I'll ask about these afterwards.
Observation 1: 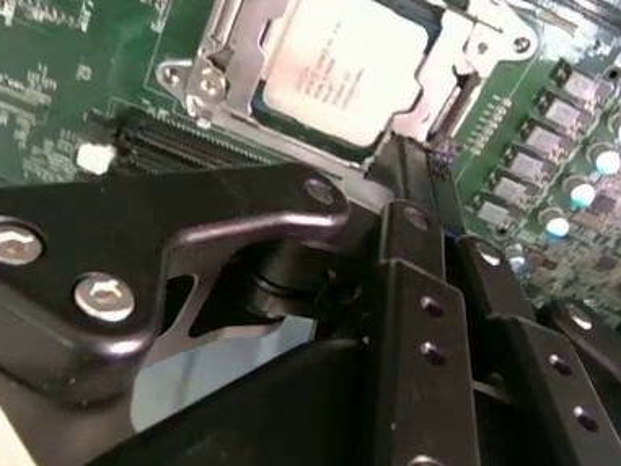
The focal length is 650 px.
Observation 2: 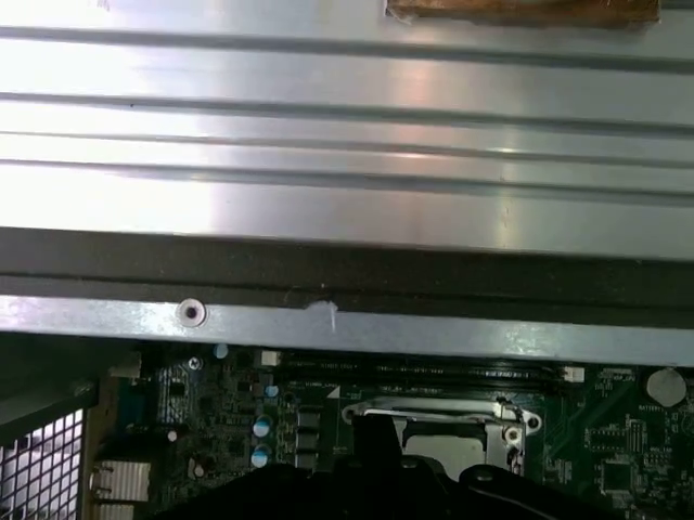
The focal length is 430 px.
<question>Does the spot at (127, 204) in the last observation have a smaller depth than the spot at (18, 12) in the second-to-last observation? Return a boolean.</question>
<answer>False</answer>
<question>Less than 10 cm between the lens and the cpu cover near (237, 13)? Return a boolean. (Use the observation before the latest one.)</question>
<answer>False</answer>
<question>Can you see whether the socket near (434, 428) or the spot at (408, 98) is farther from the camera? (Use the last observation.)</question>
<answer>The spot at (408, 98).</answer>
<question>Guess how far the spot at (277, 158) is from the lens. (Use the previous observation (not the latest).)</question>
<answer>22.0 cm.</answer>
